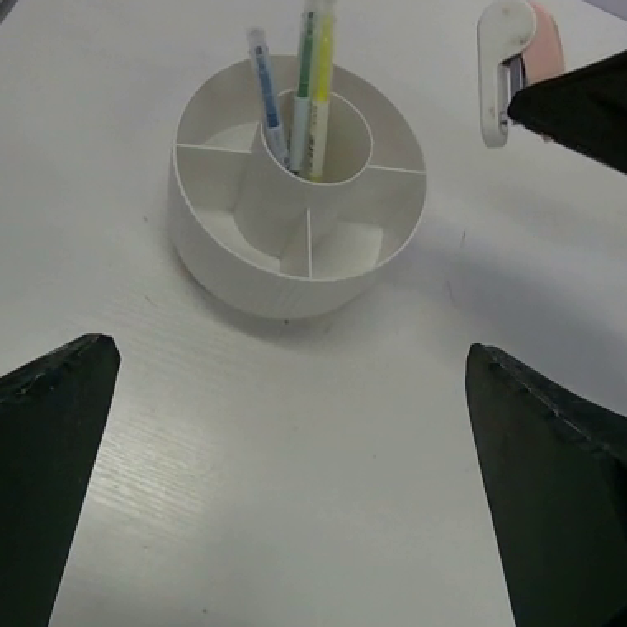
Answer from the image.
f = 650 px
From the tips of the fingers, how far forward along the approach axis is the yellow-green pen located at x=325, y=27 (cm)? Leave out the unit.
22.3
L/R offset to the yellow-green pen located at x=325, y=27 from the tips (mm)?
10 right
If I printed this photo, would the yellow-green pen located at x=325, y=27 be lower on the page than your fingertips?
no
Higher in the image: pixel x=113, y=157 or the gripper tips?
pixel x=113, y=157
